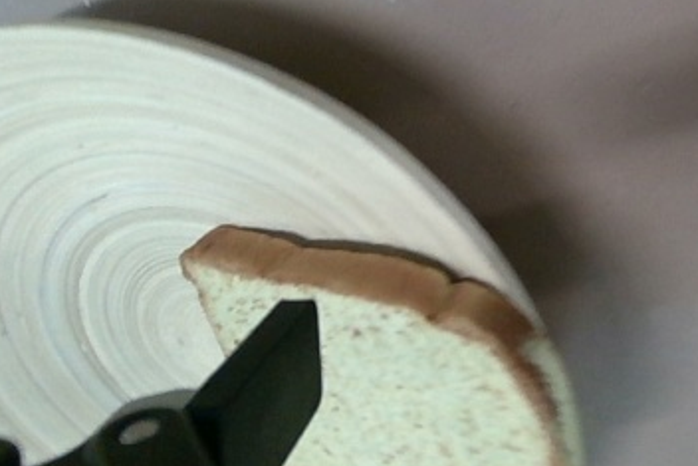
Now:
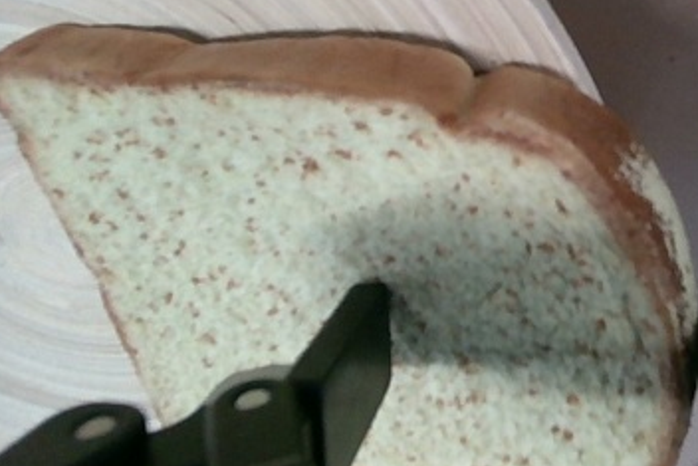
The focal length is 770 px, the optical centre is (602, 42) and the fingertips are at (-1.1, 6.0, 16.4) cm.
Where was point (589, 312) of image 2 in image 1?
[507, 425]
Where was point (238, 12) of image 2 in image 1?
[323, 230]
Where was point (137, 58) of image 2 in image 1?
[265, 259]
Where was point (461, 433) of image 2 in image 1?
out of view
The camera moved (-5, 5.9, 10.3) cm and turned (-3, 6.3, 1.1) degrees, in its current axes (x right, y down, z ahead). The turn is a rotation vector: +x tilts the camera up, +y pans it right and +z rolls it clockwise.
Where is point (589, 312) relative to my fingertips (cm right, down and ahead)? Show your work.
In image 1: (507, 425)
Lens distortion: small
Corrected for the turn = (507, 425) rotated by (3, -6.3, -1.1) degrees = (430, 385)
Parallax in x = 430 − 589 = -159 px
Pixels from centre = 430 − 602 = -172 px
Depth = (focal length × move right − pixels from centre × move ahead) / parallax = (770 × (-5) − (-172) × 10.3) / (-159) = (-3850 − (-1771.6)) / (-159) = -2078.4 / (-159) = 13.1 cm
Right of the camera = (x − centre x) × depth / focal length = (589 − 602) × 13.1 / 770 = -0.2 cm
Down from the camera = (y − centre y) × depth / focal length = (312 − 42) × 13.1 / 770 = 4.6 cm
From the fingertips = (right, down, depth) − fingertips = (-0.2, 4.6, 13.1) − (-1.1, 6.0, 16.4) = (0.9, -1.4, -3.3) cm
If I closed now, would that point be between the fingertips? maybe
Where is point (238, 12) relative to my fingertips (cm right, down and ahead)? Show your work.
In image 1: (323, 230)
Lens distortion: small
Corrected for the turn = (323, 230) rotated by (3, -6.3, -1.1) degrees = (230, 202)
Parallax in y = 202 − 12 = 190 px
Pixels from centre = 202 − 42 = 160 px
Depth = (focal length × move down − pixels from centre × move ahead) / parallax = (770 × 5.9 − 160 × 10.3) / 190 = (4543 − 1648) / 190 = 2895 / 190 = 15.2 cm
Right of the camera = (x − centre x) × depth / focal length = (238 − 602) × 15.2 / 770 = -7.2 cm
Down from the camera = (y − centre y) × depth / focal length = (12 − 42) × 15.2 / 770 = -0.6 cm
From the fingertips = (right, down, depth) − fingertips = (-7.2, -0.6, 15.2) − (-1.1, 6.0, 16.4) = (-6.1, -6.6, -1.2) cm
If I closed now, would that point be between the fingertips? no
